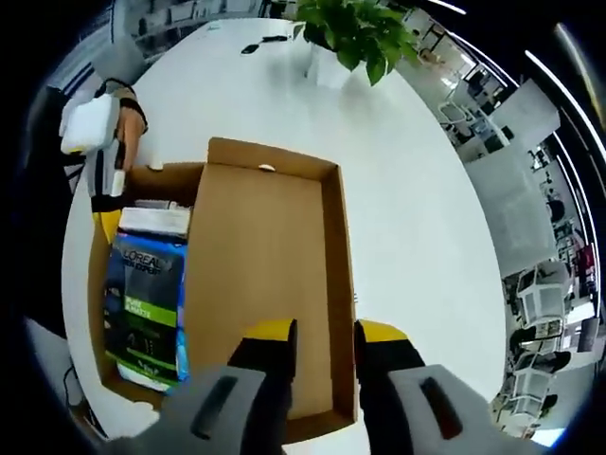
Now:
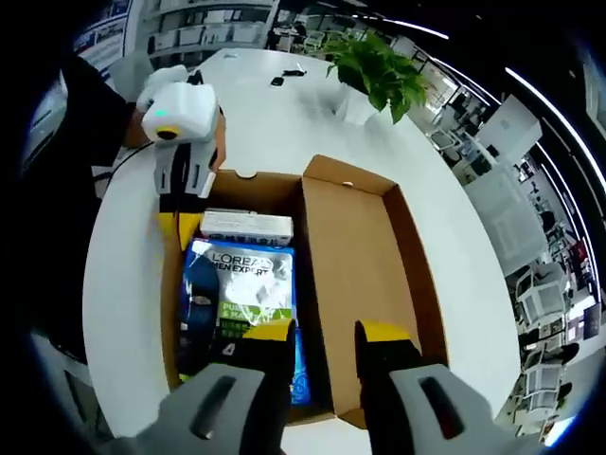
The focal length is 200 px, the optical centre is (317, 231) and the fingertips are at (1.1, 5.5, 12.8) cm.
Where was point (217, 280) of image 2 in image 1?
[124, 275]
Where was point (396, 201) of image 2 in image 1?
[333, 186]
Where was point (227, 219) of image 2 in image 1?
[137, 215]
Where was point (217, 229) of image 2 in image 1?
[130, 226]
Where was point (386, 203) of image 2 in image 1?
[324, 189]
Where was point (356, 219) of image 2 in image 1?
[276, 209]
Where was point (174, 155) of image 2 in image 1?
[96, 161]
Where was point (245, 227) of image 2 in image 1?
[150, 224]
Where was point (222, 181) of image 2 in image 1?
[141, 175]
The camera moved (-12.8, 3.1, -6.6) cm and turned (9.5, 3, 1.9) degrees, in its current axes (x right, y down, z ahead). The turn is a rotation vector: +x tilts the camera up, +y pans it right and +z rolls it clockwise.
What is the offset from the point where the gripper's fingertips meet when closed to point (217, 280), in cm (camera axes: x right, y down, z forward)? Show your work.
In image 1: (124, 275)
Lens distortion: too large to triangulate
Estimated depth ≈ 19.4 cm
Right of the camera ≈ -10.9 cm
Down from the camera ≈ 5.3 cm
From the fingertips = (right, down, depth) - fingertips = (-10.9, 5.3, 19.4) - (1.1, 5.5, 12.8) = (-12.0, -0.2, 6.6) cm
Would closing now pinch that exact spot? no
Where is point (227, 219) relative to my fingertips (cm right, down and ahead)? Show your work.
In image 1: (137, 215)
Lens distortion: too large to triangulate
Estimated depth ≈ 23.0 cm
Right of the camera ≈ -11.1 cm
Down from the camera ≈ -1.5 cm
From the fingertips = (right, down, depth) - fingertips = (-11.1, -1.5, 23.0) - (1.1, 5.5, 12.8) = (-12.2, -7.0, 10.2) cm
Would closing now pinch that exact spot? no
